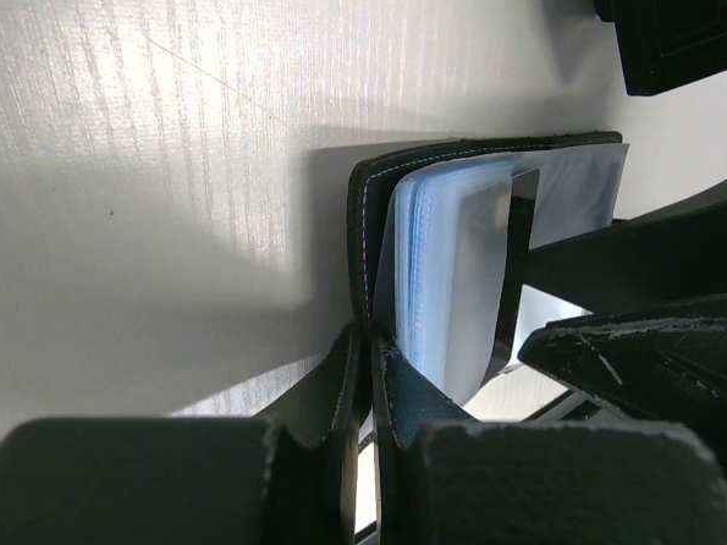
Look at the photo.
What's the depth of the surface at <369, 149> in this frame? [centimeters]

13.7 cm from the camera.

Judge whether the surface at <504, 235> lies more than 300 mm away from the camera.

no

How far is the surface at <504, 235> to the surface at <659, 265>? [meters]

approx 0.060 m

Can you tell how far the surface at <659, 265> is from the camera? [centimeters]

It's about 17.2 cm away.

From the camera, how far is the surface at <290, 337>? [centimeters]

Its depth is about 14.5 cm.

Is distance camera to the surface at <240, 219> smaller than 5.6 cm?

no

